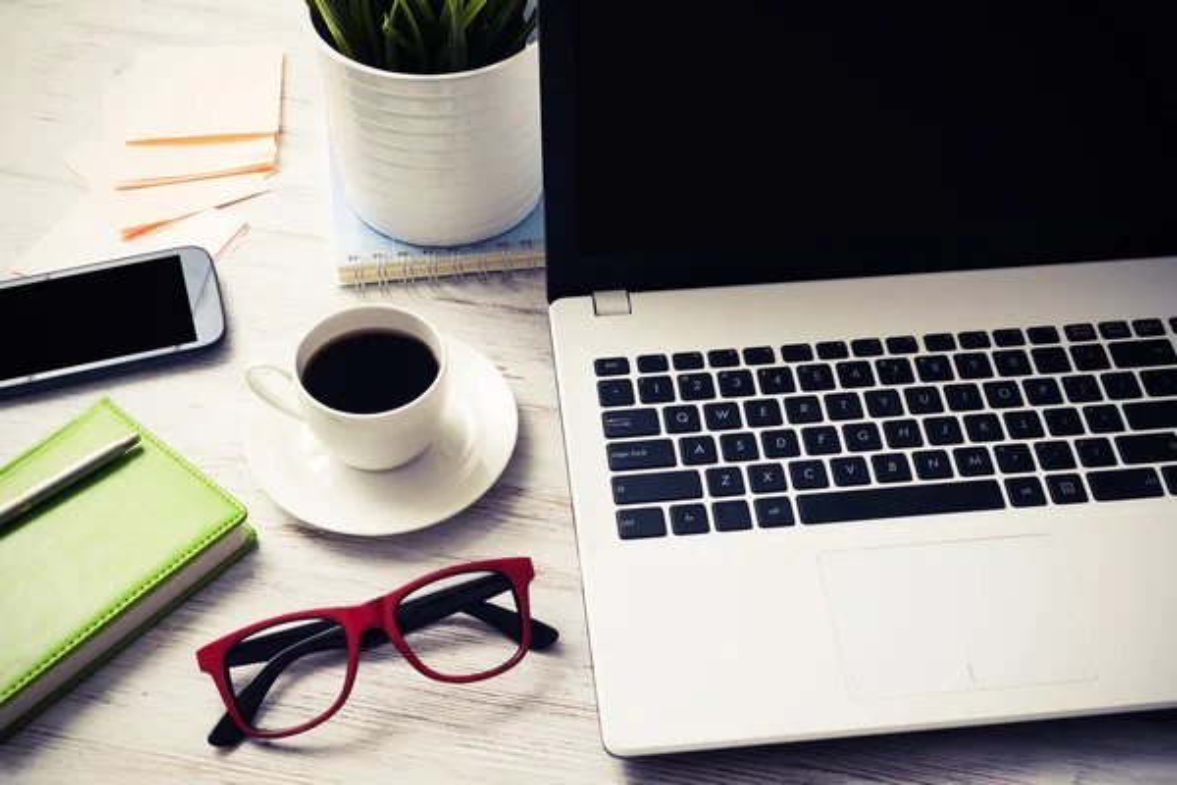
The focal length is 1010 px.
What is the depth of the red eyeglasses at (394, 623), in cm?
54.2
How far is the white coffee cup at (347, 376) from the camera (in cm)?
57.0
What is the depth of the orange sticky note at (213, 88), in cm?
83.5
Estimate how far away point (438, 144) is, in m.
0.67
